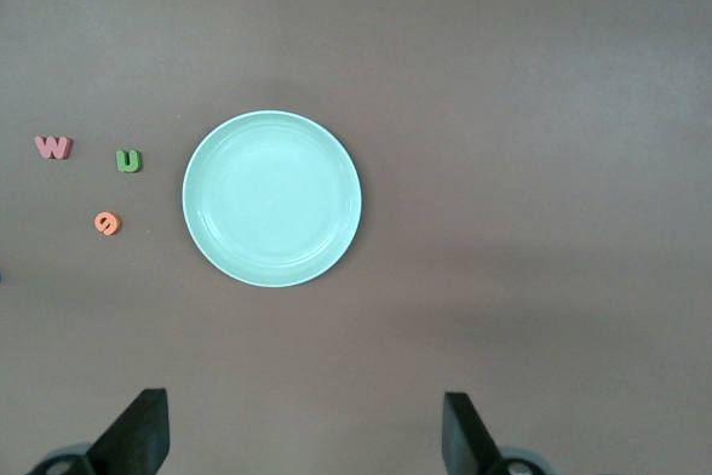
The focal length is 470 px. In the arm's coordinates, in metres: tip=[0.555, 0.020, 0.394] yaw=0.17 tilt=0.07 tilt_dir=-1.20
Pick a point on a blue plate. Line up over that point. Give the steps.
Blue plate: at (271, 194)
Where the gripper would land: (323, 222)
Gap right in the image ≈ -0.059 m
Gap up in the image ≈ 0.033 m
Image right, in the arm's axes = (cos(yaw), sin(yaw)) = (cos(0.17), sin(0.17)) = (0.986, 0.169)
Image up, in the arm's axes = (-sin(yaw), cos(yaw)) = (-0.169, 0.986)
Move = gap right × image right + gap up × image up = -0.059 × (0.986, 0.169) + 0.033 × (-0.169, 0.986) = (-0.064, 0.023) m
New position = tip + move = (0.555, 0.020) + (-0.064, 0.023) = (0.491, 0.043) m
Length of the move = √((-0.064)² + 0.023²) = 0.068 m
Lined up before the move (within 0.02 m)? 0.068 ≥ 0.02, so no
